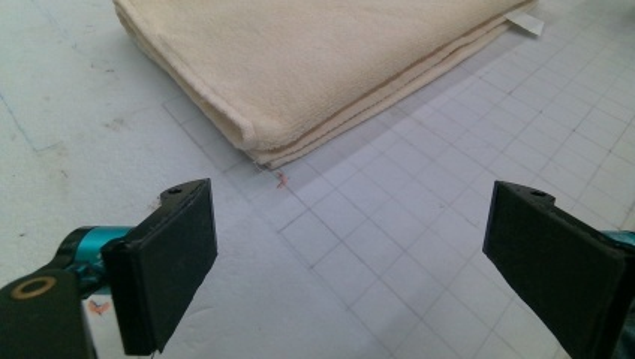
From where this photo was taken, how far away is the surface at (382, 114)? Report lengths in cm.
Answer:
21.4 cm
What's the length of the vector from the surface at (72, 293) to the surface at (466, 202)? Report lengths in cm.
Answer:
17.1 cm
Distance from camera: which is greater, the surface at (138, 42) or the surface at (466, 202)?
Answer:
the surface at (138, 42)
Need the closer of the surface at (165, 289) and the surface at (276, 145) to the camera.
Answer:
the surface at (165, 289)
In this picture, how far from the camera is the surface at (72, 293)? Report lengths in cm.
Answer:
5.7 cm
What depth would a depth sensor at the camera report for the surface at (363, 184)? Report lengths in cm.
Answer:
17.8 cm
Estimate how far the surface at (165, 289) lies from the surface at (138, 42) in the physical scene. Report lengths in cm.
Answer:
21.9 cm
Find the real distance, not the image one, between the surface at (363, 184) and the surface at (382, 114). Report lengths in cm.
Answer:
6.1 cm
